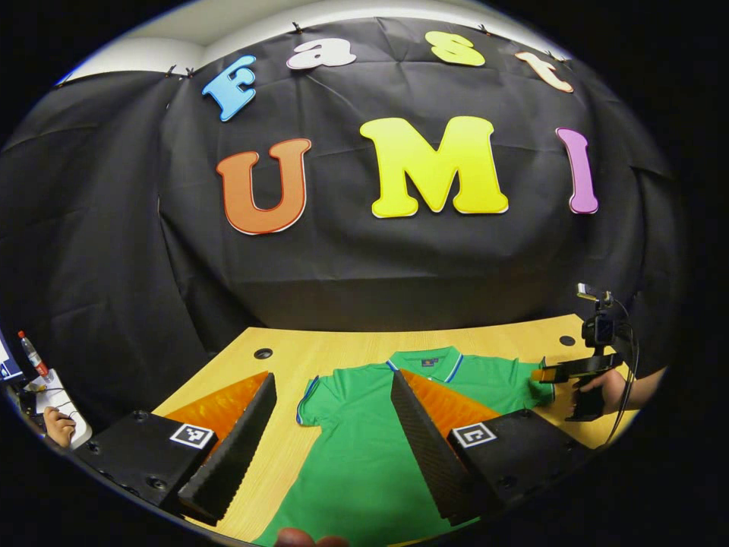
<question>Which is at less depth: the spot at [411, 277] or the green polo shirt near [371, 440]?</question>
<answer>green polo shirt near [371, 440]</answer>
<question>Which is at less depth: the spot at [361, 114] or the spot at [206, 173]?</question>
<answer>spot at [361, 114]</answer>
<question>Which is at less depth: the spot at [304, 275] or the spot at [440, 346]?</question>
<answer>spot at [440, 346]</answer>
